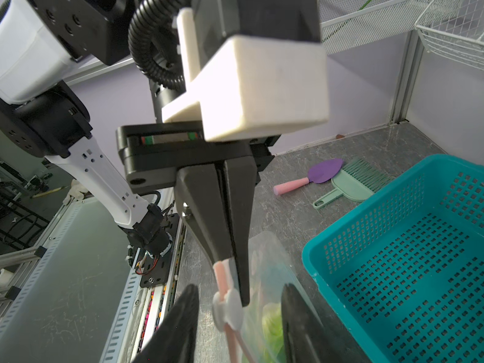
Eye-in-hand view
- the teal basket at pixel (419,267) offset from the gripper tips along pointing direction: 20.9 centimetres
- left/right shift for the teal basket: right: 32.7 centimetres
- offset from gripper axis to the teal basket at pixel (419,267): right: 32.7 centimetres, down: 21.2 centimetres
